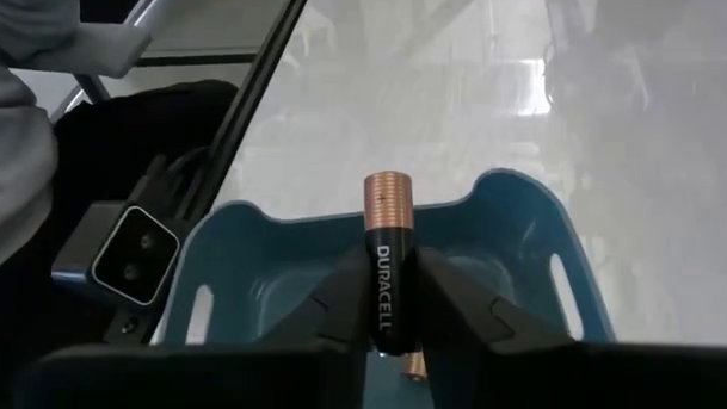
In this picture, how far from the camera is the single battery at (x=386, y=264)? It's about 3.8 in away.
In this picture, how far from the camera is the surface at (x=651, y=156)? It's about 8.7 in away.
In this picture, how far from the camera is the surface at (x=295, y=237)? It's about 7.7 in away.
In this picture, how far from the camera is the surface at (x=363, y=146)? It's about 10.4 in away.
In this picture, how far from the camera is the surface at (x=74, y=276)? It's about 7.1 in away.
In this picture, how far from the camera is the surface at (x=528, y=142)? It's about 9.6 in away.
